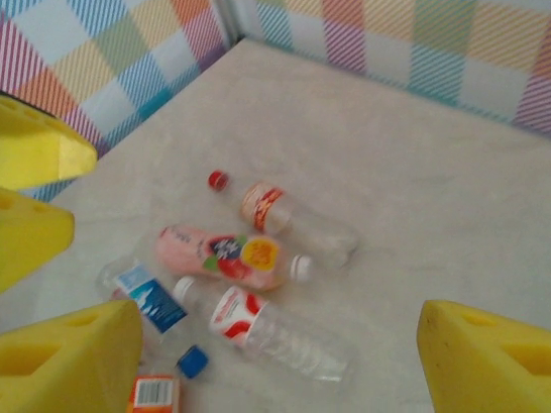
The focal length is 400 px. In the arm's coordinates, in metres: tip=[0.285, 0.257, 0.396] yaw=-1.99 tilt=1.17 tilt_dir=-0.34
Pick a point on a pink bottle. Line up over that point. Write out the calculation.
Pink bottle: pixel (226, 257)
Going straight down, the gripper lands: below the image
Error right in the image ~ -0.123 m
Error up in the image ~ 0.196 m
Image right, in the arm's axes = (cos(yaw), sin(yaw)) = (cos(-1.99), sin(-1.99)) = (-0.407, -0.913)
Image up, in the arm's axes = (-sin(yaw), cos(yaw)) = (0.913, -0.407)
Move = error right * image right + error up * image up = -0.123 * (-0.407, -0.913) + 0.196 * (0.913, -0.407) = (0.229, 0.033) m
New position = tip + move = (0.285, 0.257) + (0.229, 0.033) = (0.514, 0.290) m
Distance to move = sqrt(0.229**2 + 0.033**2) = 0.231 m
Lined up to begin with (within 0.02 m)? 0.231 >= 0.02, so no
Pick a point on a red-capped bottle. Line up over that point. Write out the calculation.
Red-capped bottle: pixel (283, 216)
Going straight down, the gripper lands: below the image
Error right in the image ~ -0.055 m
Error up in the image ~ 0.251 m
Image right, in the arm's axes = (cos(yaw), sin(yaw)) = (cos(-1.99), sin(-1.99)) = (-0.407, -0.913)
Image up, in the arm's axes = (-sin(yaw), cos(yaw)) = (0.913, -0.407)
Move = error right * image right + error up * image up = -0.055 * (-0.407, -0.913) + 0.251 * (0.913, -0.407) = (0.252, -0.052) m
New position = tip + move = (0.285, 0.257) + (0.252, -0.052) = (0.537, 0.205) m
Distance to move = sqrt(0.252**2 + (-0.052)**2) = 0.257 m
Lined up to begin with (within 0.02 m)? 0.257 >= 0.02, so no
